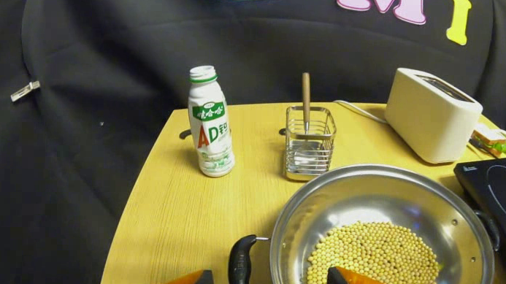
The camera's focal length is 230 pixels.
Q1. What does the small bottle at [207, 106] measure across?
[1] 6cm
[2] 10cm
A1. 1

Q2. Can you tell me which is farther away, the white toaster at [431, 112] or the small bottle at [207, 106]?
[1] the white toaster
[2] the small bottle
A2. 1

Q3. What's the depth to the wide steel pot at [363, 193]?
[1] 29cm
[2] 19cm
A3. 1

